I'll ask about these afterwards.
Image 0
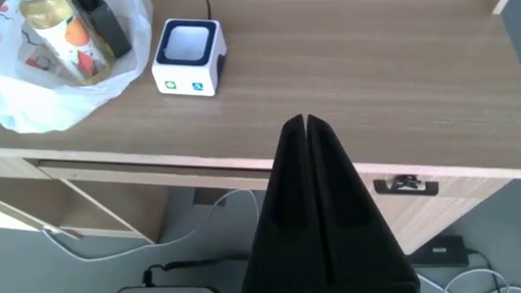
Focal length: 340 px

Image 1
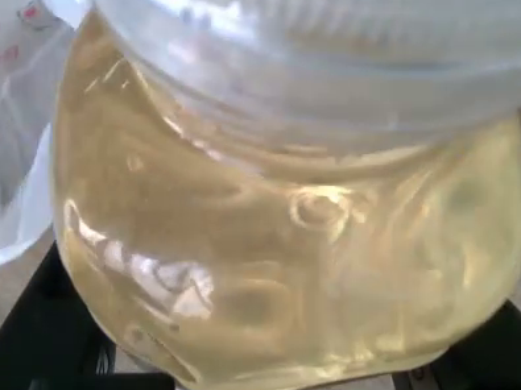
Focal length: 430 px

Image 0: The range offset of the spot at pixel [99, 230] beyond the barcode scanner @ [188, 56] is 57.1 cm.
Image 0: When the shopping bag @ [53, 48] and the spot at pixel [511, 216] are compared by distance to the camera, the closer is the shopping bag @ [53, 48].
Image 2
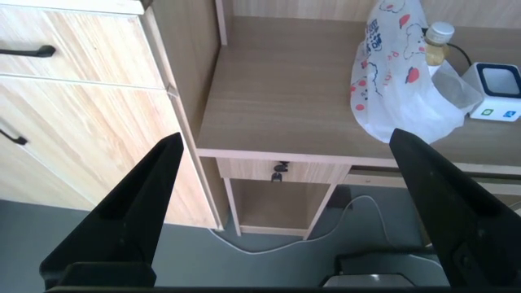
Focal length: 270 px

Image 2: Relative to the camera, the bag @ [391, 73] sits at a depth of 50.7 cm.
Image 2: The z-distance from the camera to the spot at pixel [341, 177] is 62.2 cm.
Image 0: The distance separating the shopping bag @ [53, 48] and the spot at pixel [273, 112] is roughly 34.6 cm.
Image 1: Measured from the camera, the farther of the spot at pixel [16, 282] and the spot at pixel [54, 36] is the spot at pixel [54, 36].
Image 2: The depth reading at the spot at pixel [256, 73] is 64.8 cm.
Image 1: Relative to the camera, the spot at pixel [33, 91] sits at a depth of 34.4 cm.
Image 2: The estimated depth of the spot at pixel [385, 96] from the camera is 51.7 cm.
